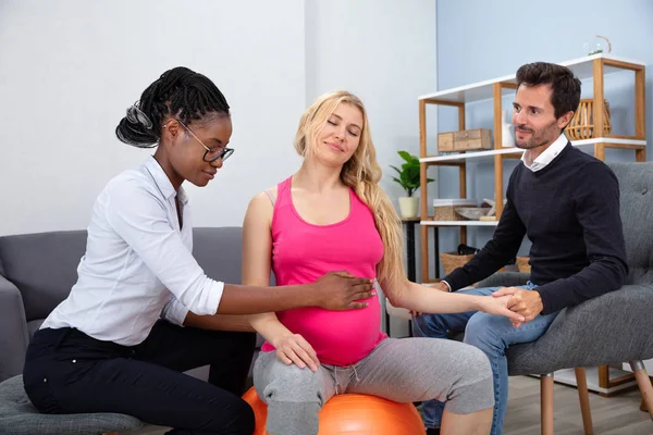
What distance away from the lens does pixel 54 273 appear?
2.55 metres

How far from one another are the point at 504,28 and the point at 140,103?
2.98 metres

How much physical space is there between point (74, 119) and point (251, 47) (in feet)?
3.42

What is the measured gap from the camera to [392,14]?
4.23m

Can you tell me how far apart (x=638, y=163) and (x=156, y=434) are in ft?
6.86

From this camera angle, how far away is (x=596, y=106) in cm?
289

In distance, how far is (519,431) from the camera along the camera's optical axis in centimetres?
243

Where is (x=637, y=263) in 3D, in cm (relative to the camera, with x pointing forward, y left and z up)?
(203, -101, -15)

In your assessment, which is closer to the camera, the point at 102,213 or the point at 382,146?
the point at 102,213

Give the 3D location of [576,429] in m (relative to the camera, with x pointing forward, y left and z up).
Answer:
(2.43, -0.98, -0.83)

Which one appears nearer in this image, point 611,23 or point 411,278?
point 611,23

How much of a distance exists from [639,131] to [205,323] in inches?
96.1

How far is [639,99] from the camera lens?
3.05 m

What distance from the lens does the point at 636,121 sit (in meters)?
3.08

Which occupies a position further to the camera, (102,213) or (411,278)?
(411,278)

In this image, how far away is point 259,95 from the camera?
3477 mm

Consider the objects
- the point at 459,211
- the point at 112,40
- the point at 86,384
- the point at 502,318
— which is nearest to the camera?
the point at 86,384

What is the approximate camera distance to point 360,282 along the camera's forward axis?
1509 mm

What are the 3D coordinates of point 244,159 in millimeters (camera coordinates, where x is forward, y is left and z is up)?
(3439, 455, 323)

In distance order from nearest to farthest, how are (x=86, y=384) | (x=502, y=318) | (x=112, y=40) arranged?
(x=86, y=384) < (x=502, y=318) < (x=112, y=40)

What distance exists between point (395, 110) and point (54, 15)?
220 cm

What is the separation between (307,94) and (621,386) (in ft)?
7.78

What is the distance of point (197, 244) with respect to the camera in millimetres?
2883
